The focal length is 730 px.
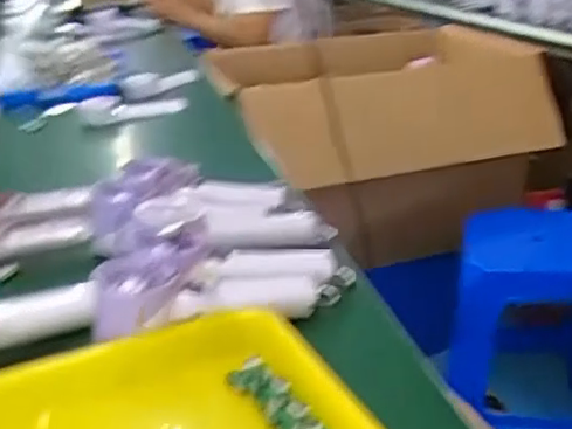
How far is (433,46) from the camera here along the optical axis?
1873 millimetres

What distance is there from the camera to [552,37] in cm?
162.5

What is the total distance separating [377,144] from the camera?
1686mm

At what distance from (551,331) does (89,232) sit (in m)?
1.155

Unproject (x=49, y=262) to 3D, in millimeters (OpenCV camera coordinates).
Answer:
(-239, 49, 756)

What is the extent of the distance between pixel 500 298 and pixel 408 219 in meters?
0.327

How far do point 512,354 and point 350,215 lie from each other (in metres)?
0.496

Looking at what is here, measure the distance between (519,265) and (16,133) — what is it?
85.4cm

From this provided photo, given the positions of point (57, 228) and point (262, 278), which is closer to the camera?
point (262, 278)

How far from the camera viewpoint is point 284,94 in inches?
58.02

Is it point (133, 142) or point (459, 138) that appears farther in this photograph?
point (459, 138)

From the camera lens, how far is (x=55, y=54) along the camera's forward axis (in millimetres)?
1454

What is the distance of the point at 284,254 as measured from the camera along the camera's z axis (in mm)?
657

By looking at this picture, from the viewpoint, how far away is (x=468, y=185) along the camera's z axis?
152.9 cm

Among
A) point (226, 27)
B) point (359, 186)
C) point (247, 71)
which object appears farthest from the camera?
point (226, 27)

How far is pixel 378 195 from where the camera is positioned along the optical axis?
4.708 ft

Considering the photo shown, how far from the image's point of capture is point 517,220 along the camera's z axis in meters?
1.387

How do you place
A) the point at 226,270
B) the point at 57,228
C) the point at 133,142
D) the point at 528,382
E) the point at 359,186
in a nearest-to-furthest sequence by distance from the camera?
the point at 226,270, the point at 57,228, the point at 133,142, the point at 359,186, the point at 528,382

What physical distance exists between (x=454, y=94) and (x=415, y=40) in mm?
232

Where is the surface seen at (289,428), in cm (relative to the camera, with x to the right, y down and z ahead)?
(0.2, 13.9, 47.1)

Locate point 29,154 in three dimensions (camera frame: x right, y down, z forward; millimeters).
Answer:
(-410, -94, 1211)

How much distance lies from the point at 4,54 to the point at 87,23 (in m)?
0.488
